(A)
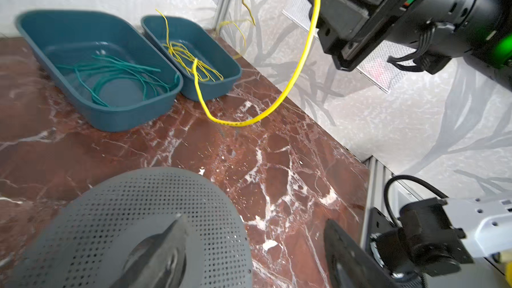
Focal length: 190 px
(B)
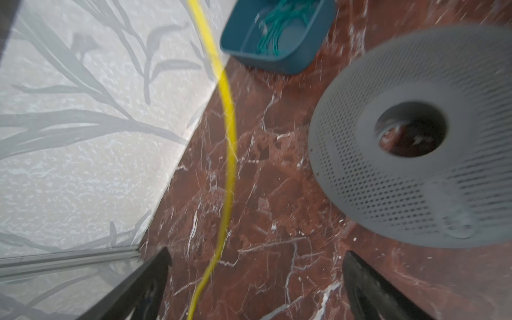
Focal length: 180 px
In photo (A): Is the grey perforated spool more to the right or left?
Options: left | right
left
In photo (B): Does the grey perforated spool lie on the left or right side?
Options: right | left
right
